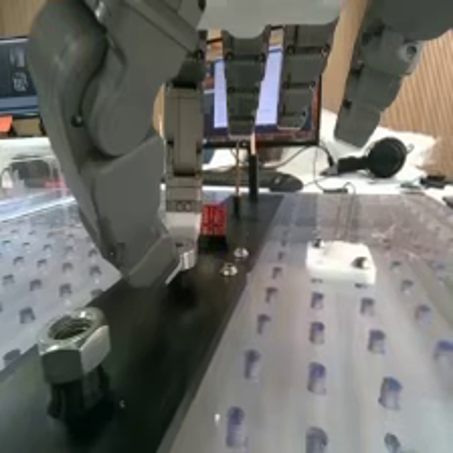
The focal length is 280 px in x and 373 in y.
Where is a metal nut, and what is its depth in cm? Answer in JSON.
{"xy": [73, 342], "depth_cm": 7.8}
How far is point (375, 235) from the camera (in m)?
0.225
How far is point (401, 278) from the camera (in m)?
0.161
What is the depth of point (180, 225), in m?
0.143
